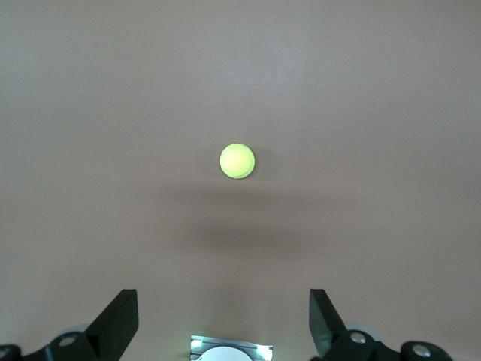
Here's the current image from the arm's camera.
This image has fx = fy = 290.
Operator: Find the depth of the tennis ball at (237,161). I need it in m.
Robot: about 0.531m
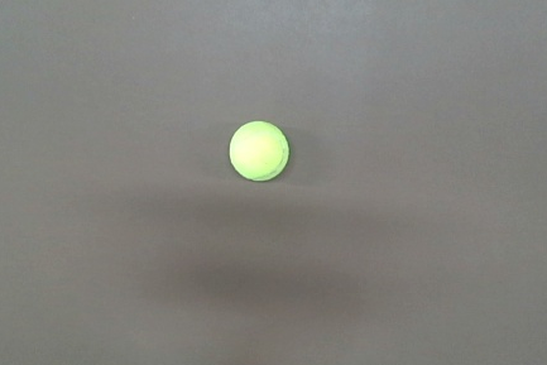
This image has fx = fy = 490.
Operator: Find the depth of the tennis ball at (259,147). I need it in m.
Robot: about 0.522m
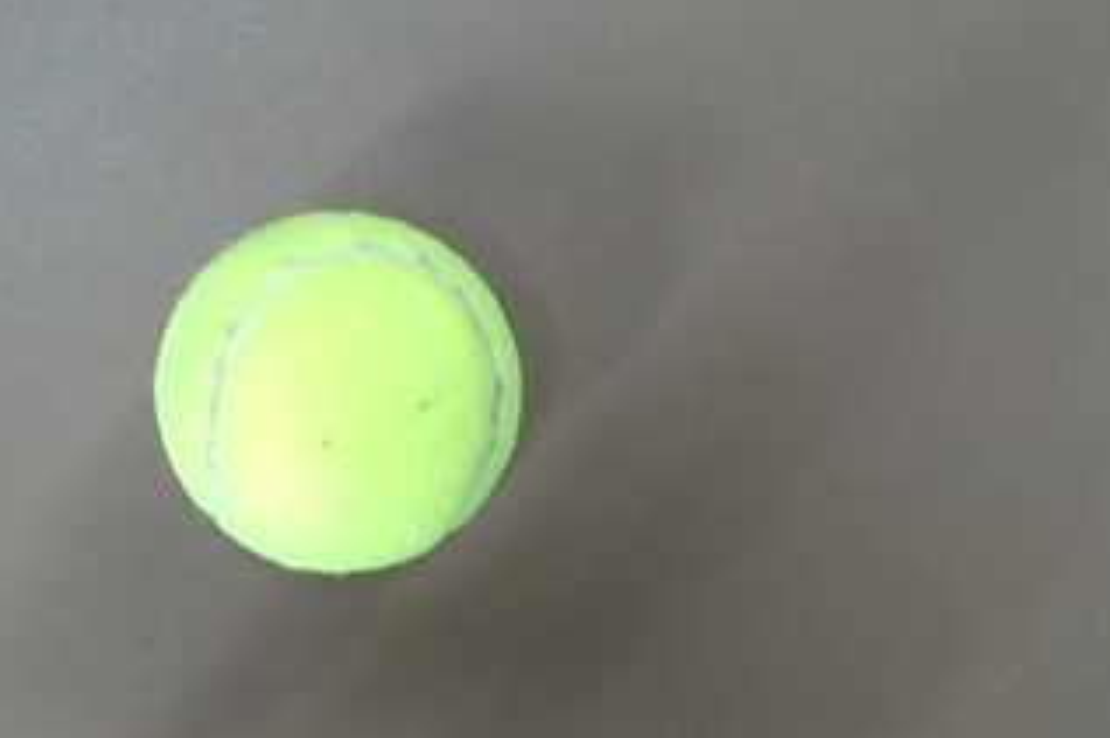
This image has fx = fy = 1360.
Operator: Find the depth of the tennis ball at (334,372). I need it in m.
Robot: about 0.222m
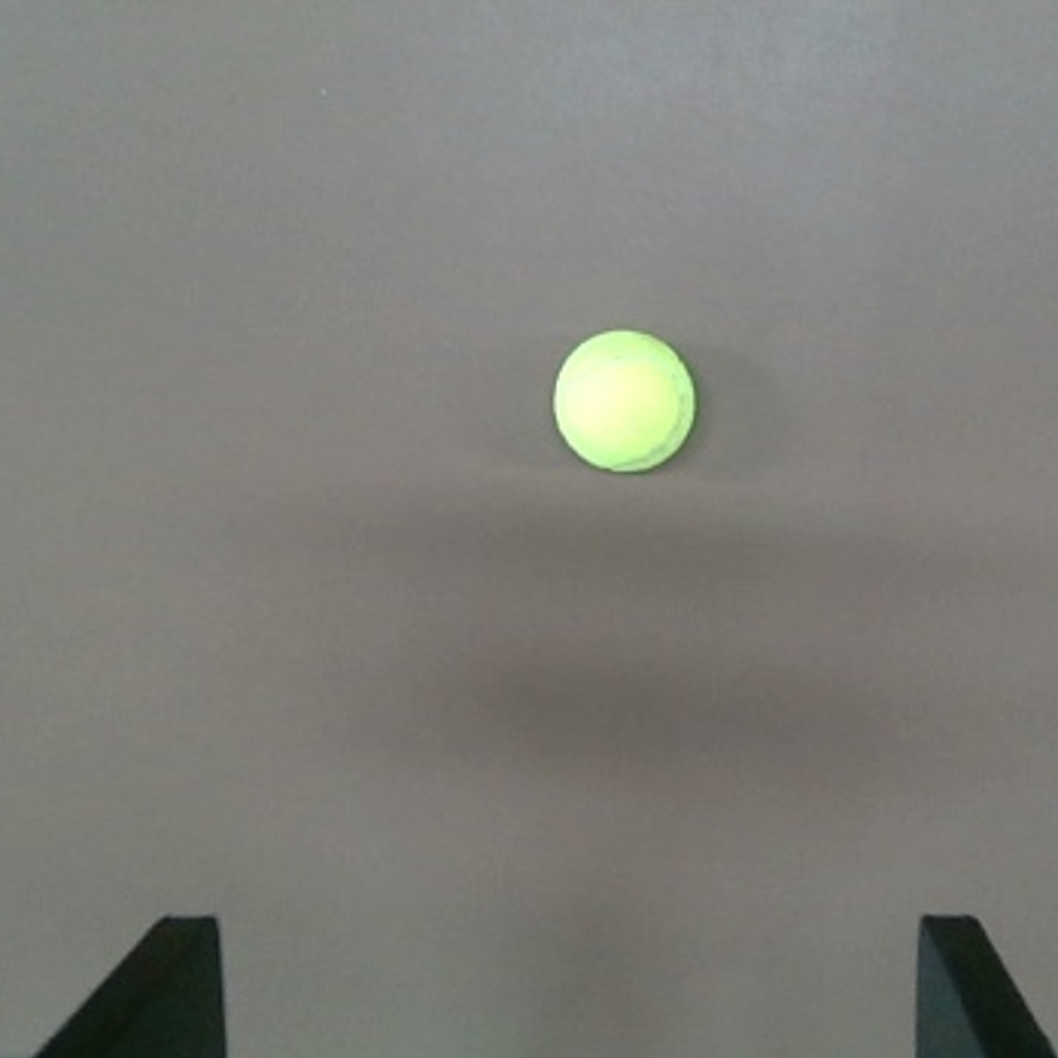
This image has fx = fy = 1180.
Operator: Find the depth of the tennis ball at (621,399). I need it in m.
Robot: about 0.532m
